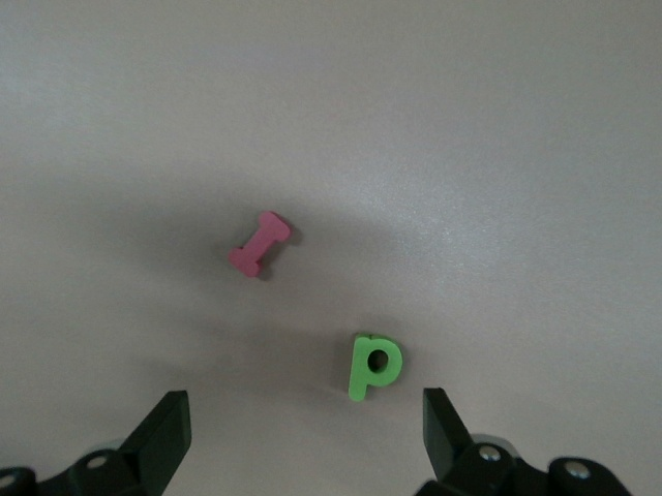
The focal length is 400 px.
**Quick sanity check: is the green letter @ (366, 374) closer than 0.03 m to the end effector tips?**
no

